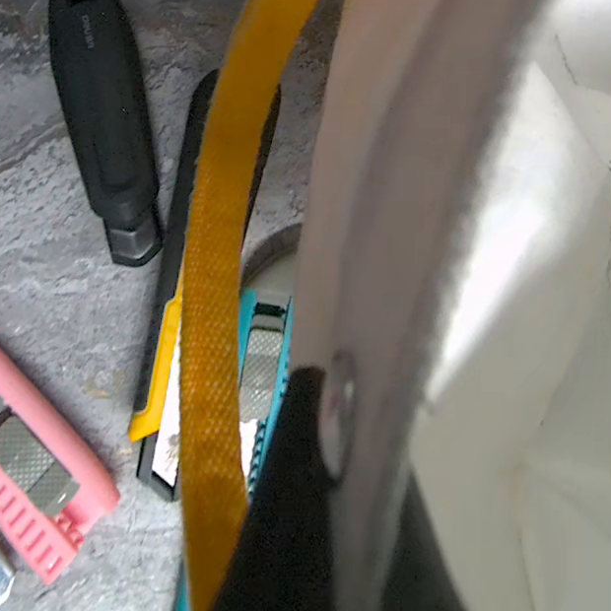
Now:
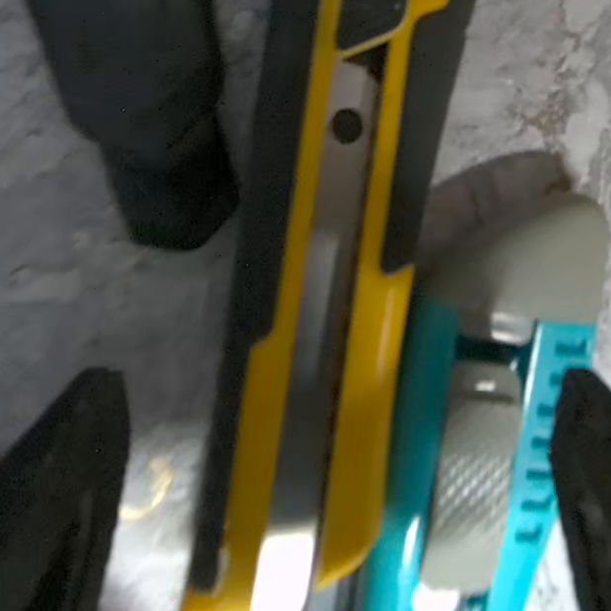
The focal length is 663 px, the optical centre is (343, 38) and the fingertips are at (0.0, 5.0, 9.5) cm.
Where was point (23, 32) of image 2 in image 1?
[69, 169]
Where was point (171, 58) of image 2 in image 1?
[138, 180]
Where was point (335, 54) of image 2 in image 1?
[205, 179]
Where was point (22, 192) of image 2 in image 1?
[64, 242]
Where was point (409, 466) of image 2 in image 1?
[232, 361]
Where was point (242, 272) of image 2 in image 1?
[162, 277]
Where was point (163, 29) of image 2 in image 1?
[134, 168]
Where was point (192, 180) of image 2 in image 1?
[142, 236]
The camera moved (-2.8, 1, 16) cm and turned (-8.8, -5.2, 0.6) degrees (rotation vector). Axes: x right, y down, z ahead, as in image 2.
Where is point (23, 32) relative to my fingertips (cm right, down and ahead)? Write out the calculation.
Same point in image 1: (69, 169)
Lens distortion: small
Corrected for the turn = (69, 169) rotated by (8.8, 5.2, -0.6) degrees = (142, 65)
Shift in x = 142 - 23 = 119 px
Pixels from centre = 142 - 343 = -201 px
Depth = (focal length · move right - pixels from centre · move ahead) / shift = (663 · (-2.8) - (-201) · 16) / 119 = (-1856.4 - (-3216)) / 119 = 1359.6 / 119 = 11.4 cm
Right of the camera = (x - centre x) · depth / focal length = (23 - 343) · 11.4 / 663 = -5.5 cm
Down from the camera = (y - centre y) · depth / focal length = (32 - 38) · 11.4 / 663 = -0.1 cm
From the fingertips = (right, down, depth) - fingertips = (-5.5, -0.1, 11.4) - (0.0, 5.0, 9.5) = (-5.5, -5.1, 1.9) cm
Would the fingertips close on that exact spot? no
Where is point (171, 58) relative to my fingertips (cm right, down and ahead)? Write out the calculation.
Same point in image 1: (138, 180)
Lens distortion: small, but non-square pixels can throw off triangulation
Depth ≈ 10.6 cm
Right of the camera = (x - centre x) · depth / focal length = (171 - 343) · 10.6 / 663 = -2.7 cm
Down from the camera = (y - centre y) · depth / focal length = (58 - 38) · 10.6 / 663 = 0.3 cm
From the fingertips = (right, down, depth) - fingertips = (-2.7, 0.3, 10.6) - (0.0, 5.0, 9.5) = (-2.7, -4.7, 1.1) cm
Would the fingertips close on that exact spot? no
